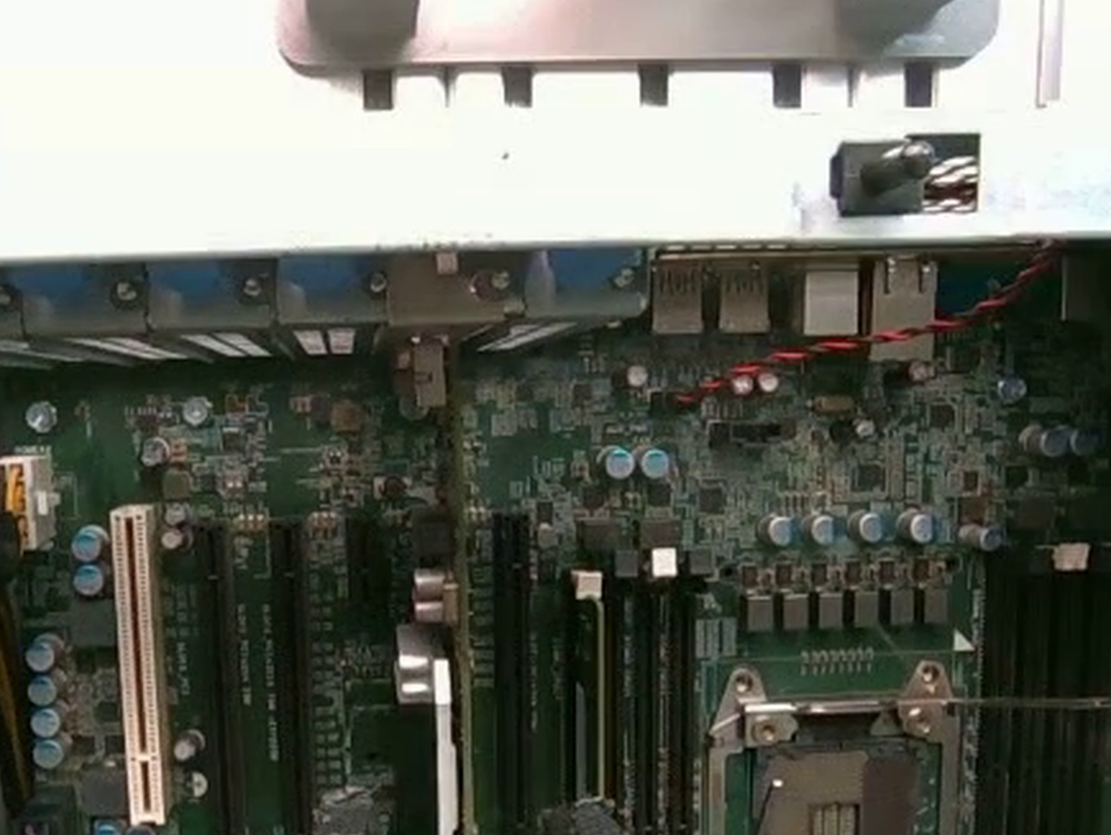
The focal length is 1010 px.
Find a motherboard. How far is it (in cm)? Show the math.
Location: (369, 608)
Endpoints: (34, 760), (985, 630)
Span in pixels = sqrt((985 - 34)^2 + (760 - 630)^2) = 960 px
Physical span ≈ 27.4 cm
Distance from the camera = focal length * physical span / span in pixels = 1010 * 27.4 / 960 = 28.8 cm
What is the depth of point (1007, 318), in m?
0.28
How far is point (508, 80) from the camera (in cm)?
28.6
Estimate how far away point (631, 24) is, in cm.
28.4
